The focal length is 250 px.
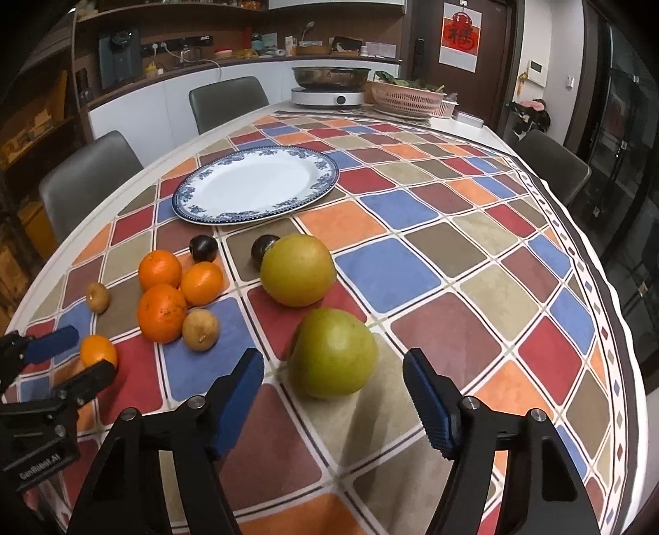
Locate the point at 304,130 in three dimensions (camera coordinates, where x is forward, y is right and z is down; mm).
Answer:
(475, -64, -332)

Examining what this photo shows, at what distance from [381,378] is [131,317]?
203mm

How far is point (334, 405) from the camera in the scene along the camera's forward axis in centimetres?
13.4

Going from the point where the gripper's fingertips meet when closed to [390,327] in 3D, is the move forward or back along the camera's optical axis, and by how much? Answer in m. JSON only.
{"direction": "forward", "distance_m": 0.040}

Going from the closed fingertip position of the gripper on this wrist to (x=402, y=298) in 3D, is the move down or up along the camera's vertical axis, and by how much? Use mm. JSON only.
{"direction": "up", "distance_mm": 25}

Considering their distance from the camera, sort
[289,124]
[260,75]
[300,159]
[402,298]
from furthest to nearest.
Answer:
[260,75] > [289,124] > [300,159] > [402,298]

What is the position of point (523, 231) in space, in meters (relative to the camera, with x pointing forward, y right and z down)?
(0.264, 0.253, -0.070)

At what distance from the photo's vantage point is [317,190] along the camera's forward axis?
0.263 m

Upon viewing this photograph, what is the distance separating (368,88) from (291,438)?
3.024ft

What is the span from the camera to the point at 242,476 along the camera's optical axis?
0.335 feet

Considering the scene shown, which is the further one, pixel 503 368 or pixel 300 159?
pixel 300 159

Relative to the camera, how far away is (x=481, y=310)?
0.590ft

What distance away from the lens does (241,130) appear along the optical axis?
496 mm

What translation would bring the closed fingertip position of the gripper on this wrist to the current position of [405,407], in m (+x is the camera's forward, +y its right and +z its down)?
(0.004, 0.041, 0.036)

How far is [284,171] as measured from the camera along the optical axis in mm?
316

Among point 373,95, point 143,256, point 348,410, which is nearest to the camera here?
point 348,410

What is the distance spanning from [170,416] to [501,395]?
18.5cm

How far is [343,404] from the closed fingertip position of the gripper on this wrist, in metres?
0.034

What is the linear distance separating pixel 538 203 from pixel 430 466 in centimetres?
46.5

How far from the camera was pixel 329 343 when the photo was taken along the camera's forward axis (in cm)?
11.1

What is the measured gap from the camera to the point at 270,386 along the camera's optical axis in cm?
14.0

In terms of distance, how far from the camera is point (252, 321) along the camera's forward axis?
16.9cm

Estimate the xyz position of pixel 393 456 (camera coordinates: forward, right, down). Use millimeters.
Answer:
(114, 33, 95)

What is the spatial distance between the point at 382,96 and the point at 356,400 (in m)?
0.764

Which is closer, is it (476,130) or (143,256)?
(143,256)

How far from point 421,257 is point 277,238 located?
0.125 meters

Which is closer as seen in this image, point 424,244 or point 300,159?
point 424,244
